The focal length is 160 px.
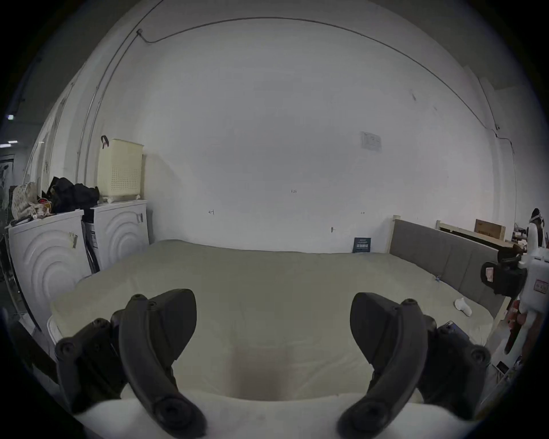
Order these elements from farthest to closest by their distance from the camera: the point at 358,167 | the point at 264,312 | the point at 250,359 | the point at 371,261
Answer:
the point at 358,167
the point at 371,261
the point at 264,312
the point at 250,359

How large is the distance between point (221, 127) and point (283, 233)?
1.002m

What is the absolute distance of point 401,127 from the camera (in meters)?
1.128

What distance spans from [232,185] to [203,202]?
278mm

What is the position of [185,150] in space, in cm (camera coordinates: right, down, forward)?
(-75.8, -58.7, 115.8)

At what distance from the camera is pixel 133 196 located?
1.060 metres

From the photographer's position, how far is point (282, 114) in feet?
3.691

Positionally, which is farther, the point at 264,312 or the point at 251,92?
the point at 251,92

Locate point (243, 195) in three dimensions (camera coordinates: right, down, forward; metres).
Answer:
(-0.239, -0.189, 1.222)

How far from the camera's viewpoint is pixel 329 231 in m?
1.275

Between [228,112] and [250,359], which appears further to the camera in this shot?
[228,112]

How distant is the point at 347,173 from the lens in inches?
47.37

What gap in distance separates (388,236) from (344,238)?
1.516 feet

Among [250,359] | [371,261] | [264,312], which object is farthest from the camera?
[371,261]

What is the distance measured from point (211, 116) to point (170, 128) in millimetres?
413

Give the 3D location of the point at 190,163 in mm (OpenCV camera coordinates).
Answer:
(-702, -472, 1176)

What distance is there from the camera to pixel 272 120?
1.133 metres

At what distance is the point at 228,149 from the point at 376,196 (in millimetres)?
1298

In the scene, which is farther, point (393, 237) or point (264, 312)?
point (393, 237)

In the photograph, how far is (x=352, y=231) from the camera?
4.193 feet

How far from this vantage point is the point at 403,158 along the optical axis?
1.177m

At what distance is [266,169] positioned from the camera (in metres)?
1.194

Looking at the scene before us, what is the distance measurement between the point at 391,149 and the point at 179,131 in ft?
6.318
